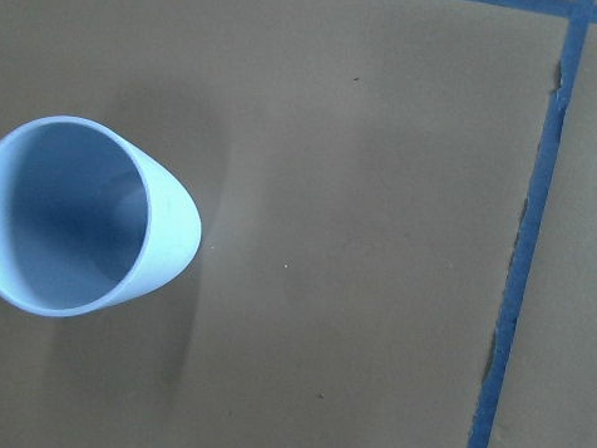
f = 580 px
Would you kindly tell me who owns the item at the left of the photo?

I'm sorry, but I can't tell who owns it from this photo.

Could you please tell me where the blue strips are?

The blue strips are on the brownish-grey surface, along the right side and in the top right corner of the photo.

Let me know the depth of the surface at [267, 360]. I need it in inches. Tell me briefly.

Estimated at 12.6 in.

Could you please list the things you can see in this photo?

I can see a light blue cup, a brownish-grey flat surface and blue strips that look like tape.

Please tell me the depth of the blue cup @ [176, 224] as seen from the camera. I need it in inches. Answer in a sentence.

It's roughly 10.5 in from the lens.

